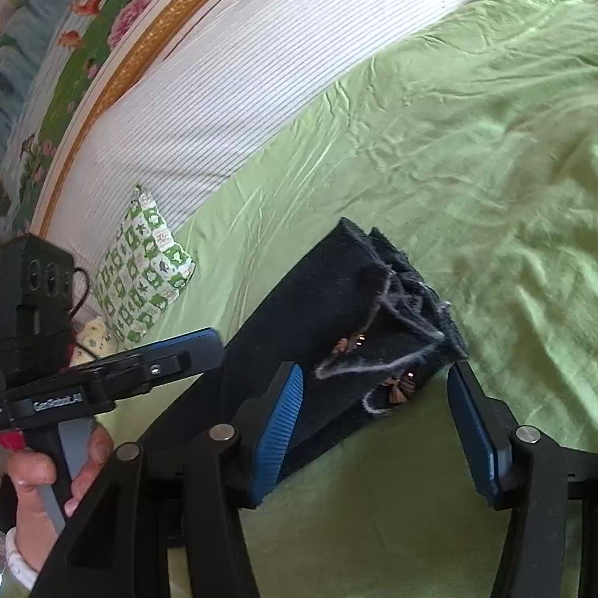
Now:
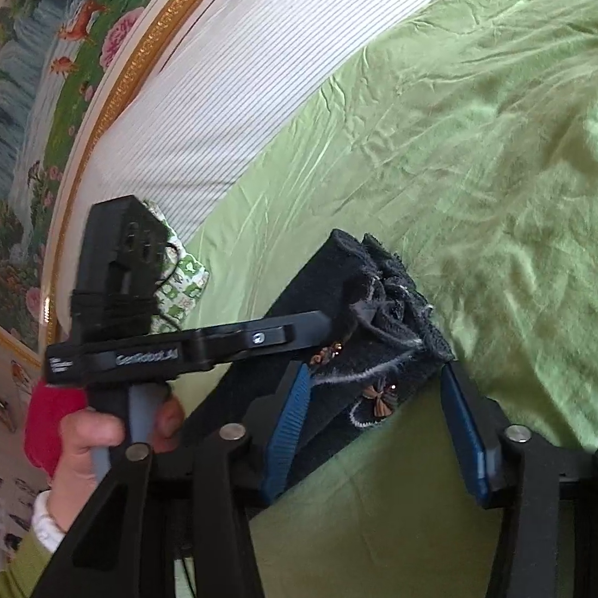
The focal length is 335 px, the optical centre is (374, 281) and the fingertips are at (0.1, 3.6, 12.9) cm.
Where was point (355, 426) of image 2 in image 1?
[367, 413]
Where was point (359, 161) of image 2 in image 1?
[365, 165]
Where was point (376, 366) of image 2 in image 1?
[404, 356]
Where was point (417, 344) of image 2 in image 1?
[440, 336]
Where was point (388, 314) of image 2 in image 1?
[410, 308]
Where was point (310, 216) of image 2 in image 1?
[311, 213]
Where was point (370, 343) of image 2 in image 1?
[399, 334]
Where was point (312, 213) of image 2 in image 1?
[313, 210]
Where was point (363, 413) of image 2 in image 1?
[377, 400]
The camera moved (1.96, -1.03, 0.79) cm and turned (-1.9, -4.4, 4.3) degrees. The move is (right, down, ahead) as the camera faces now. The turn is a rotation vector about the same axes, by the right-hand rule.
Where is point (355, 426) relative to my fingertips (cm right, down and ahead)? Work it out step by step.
Same point in image 1: (367, 413)
Lens distortion: small
Corrected for the turn = (367, 413) rotated by (1.9, 4.4, -4.3) degrees = (402, 400)
Parallax in x = 402 - 355 = 47 px
Pixels from centre = 402 - 374 = 28 px
Depth = (focal length * move right - pixels from centre * move ahead) / parallax = (335 * 1.96 - 28 * 0.79) / 47 = (656.6 - 22.12) / 47 = 634.48 / 47 = 13.5 cm
Right of the camera: about -0.8 cm
Down from the camera: about 6.3 cm
Offset = (right, down, depth) - fingertips = (-0.8, 6.3, 13.5) - (0.1, 3.6, 12.9) = (-0.9, 2.7, 0.6) cm
Is that point where the fingertips would close? no
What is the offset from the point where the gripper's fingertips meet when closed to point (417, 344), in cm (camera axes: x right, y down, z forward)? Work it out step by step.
Same point in image 1: (440, 336)
Lens distortion: small
Corrected for the turn = (440, 336) rotated by (1.9, 4.4, -4.3) degrees = (470, 319)
Parallax in x = 470 - 417 = 53 px
Pixels from centre = 470 - 374 = 96 px
Depth = (focal length * move right - pixels from centre * move ahead) / parallax = (335 * 1.96 - 96 * 0.79) / 53 = (656.6 - 75.84) / 53 = 580.76 / 53 = 11.0 cm
Right of the camera = (x - centre x) * depth / focal length = (417 - 374) * 11.0 / 335 = 1.4 cm
Down from the camera = (y - centre y) * depth / focal length = (344 - 281) * 11.0 / 335 = 2.1 cm
Offset = (right, down, depth) - fingertips = (1.4, 2.1, 11.0) - (0.1, 3.6, 12.9) = (1.3, -1.5, -1.9) cm
Is that point where the fingertips would close? no
